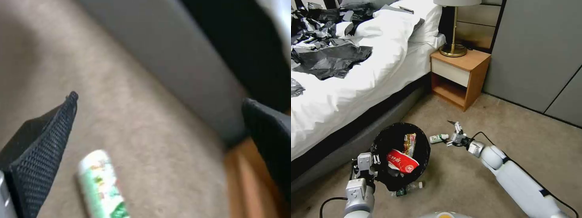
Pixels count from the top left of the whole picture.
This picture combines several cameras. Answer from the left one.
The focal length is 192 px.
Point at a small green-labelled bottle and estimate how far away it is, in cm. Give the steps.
Location: (103, 189)
Edge pixels: (83, 199), (118, 187)
Span in pixels = √((118 - 83)² + (199 - 187)²) = 37 px
Actual span ≈ 5.4 cm
Depth = focal length · actual span / span in pixels = 192 · 5.4 / 37 = 28.0 cm
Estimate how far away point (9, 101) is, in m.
0.29
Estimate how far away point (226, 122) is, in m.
0.71
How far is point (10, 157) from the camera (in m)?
0.07
